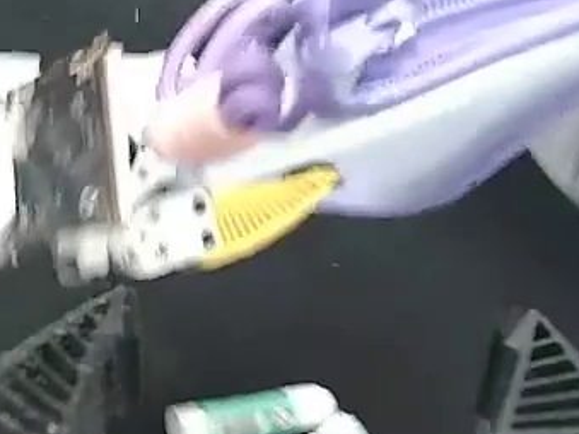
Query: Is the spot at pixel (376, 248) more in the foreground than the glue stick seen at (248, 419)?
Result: No.
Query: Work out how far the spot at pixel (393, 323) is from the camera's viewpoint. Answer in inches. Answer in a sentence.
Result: The spot at pixel (393, 323) is at a depth of 17.9 inches.
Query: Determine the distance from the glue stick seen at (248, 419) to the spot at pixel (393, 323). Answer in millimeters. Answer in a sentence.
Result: From the glue stick seen at (248, 419) to the spot at pixel (393, 323) it is 127 millimeters.
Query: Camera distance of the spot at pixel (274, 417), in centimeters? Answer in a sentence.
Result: The z-distance from the camera to the spot at pixel (274, 417) is 36.5 centimeters.
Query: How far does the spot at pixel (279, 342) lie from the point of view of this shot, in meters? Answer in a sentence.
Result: The distance between the lens and the spot at pixel (279, 342) is 0.419 meters.
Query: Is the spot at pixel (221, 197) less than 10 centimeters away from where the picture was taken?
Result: No.
